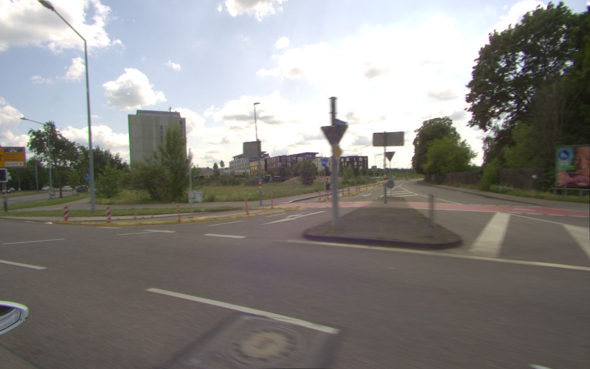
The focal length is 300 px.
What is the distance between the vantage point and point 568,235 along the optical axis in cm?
833

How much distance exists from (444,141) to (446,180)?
7.04m

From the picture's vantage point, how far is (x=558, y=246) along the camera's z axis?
6911mm

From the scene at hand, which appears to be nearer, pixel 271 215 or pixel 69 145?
pixel 271 215

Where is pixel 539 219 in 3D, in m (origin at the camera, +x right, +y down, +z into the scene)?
(9.20, 1.08, 11.39)

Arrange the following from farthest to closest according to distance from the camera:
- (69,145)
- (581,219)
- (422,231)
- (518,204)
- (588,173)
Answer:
(69,145)
(588,173)
(518,204)
(581,219)
(422,231)

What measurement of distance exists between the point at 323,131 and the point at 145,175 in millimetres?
21623

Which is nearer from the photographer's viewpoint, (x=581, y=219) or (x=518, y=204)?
(x=581, y=219)

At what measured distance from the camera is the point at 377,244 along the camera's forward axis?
715 cm

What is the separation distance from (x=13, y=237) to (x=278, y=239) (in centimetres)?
842

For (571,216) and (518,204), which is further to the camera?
(518,204)

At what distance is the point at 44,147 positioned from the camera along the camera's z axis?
41.5 meters

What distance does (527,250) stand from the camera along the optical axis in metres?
6.55

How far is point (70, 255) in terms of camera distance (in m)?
6.58

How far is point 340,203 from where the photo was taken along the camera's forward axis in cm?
1977

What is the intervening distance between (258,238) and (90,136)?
47.9 ft

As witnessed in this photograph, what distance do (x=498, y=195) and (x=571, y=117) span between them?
6923 mm

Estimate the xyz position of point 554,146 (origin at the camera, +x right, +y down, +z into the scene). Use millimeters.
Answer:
(18557, -3018, 21595)

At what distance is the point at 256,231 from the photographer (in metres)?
9.85

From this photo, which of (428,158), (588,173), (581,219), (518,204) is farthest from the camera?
(428,158)

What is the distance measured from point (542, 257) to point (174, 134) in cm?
2548

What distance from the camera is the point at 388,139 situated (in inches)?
716

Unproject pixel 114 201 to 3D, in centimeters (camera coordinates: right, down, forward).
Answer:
(-1535, 95, 2560)
